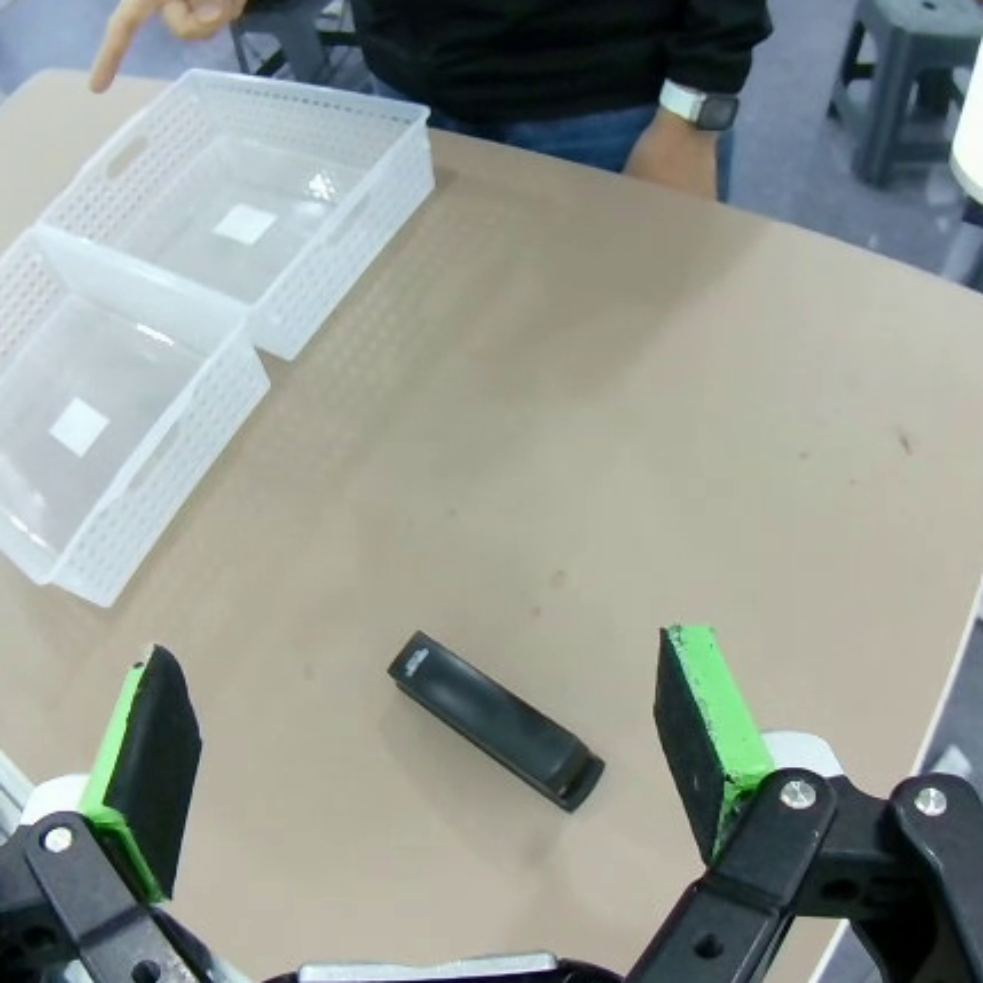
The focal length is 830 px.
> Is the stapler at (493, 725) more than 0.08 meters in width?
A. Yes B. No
B
